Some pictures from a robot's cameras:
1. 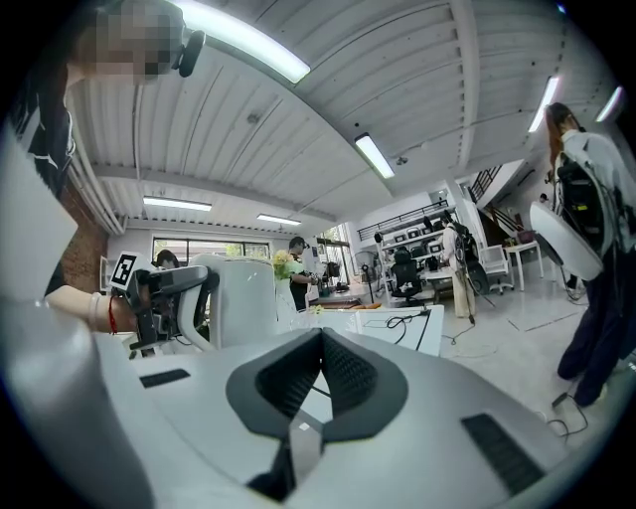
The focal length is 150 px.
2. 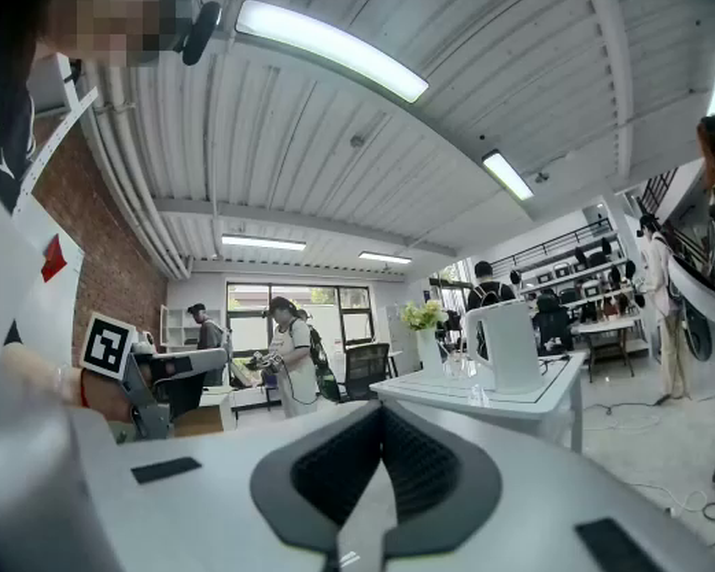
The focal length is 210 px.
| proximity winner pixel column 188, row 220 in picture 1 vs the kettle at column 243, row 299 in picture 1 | the kettle at column 243, row 299 in picture 1 |
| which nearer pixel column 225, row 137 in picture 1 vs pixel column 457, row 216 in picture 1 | pixel column 225, row 137 in picture 1 |
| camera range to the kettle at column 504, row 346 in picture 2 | 46 cm |
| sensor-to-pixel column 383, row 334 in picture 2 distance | 492 cm |
